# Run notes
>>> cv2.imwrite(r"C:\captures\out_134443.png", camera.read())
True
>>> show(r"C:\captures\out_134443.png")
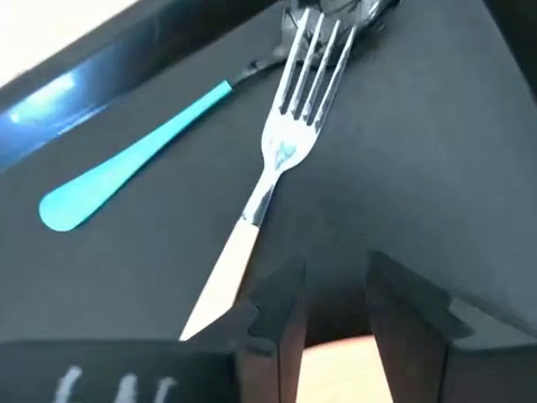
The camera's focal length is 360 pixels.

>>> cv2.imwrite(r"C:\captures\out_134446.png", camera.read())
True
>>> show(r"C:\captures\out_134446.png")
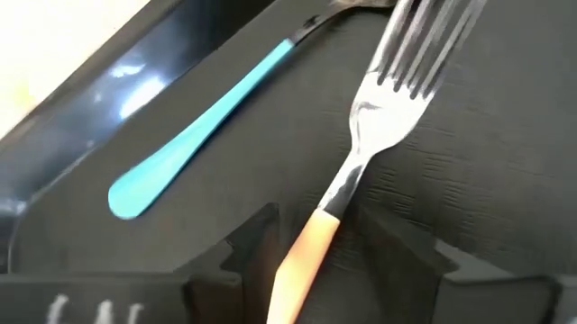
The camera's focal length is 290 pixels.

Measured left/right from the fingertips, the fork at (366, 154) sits 1.6 cm right.
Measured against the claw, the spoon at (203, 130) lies left.
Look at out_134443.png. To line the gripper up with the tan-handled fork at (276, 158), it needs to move 2.1 cm left.
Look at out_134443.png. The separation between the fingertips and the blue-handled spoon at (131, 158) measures 11.5 cm.
